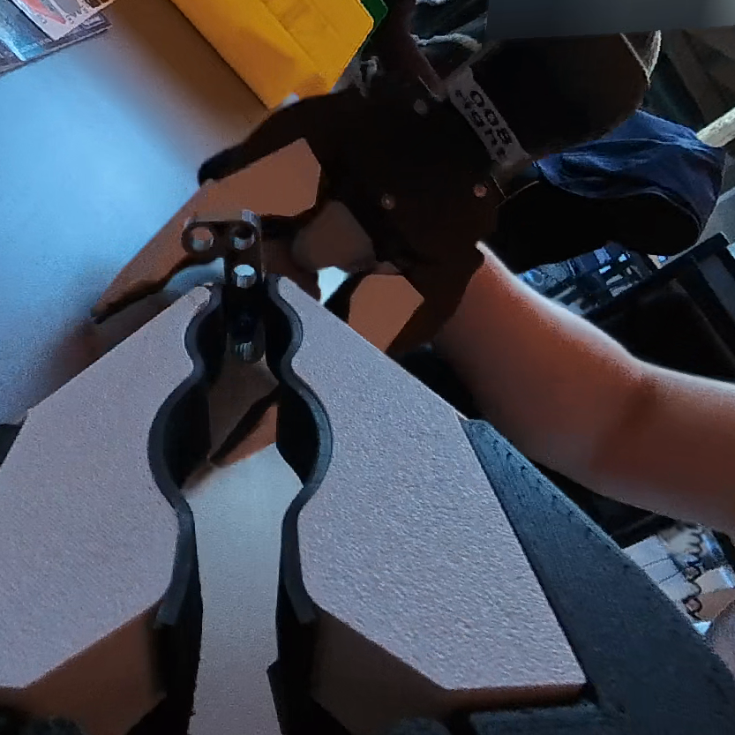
What depth would a depth sensor at the camera report for the surface at (128, 91)? Answer: About 14.3 inches
How far into the scene is the surface at (42, 195), counting from the camera? Answer: About 9.9 inches
Give me the range from the camera to the surface at (514, 377). Answer: About 17.7 inches
Quick one: how much further out is the surface at (168, 326) than the surface at (91, 426)? Answer: About 0.9 inches
Is it the surface at (222, 707) or the surface at (636, 581) that's closer to the camera? Answer: The surface at (636, 581)
